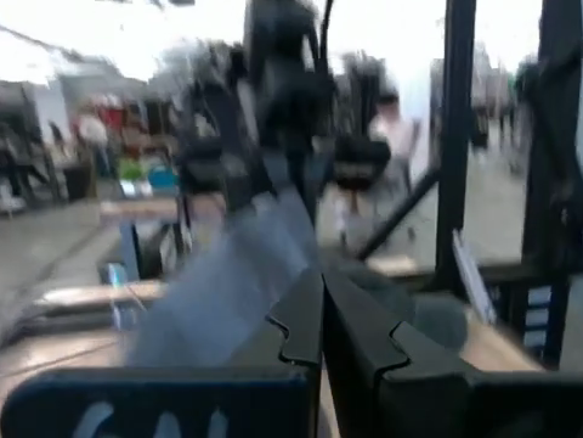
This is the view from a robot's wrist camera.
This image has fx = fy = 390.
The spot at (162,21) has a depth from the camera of 402.4 centimetres.
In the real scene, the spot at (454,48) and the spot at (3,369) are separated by 83.8 centimetres, point to point.
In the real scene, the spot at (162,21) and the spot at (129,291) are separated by 405.1 centimetres, point to point.
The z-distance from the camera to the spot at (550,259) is 74.2 centimetres.
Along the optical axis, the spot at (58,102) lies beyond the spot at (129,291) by 349.7 centimetres.
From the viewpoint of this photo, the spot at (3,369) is 54.0 centimetres away.
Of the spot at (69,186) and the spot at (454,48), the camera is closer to the spot at (454,48).
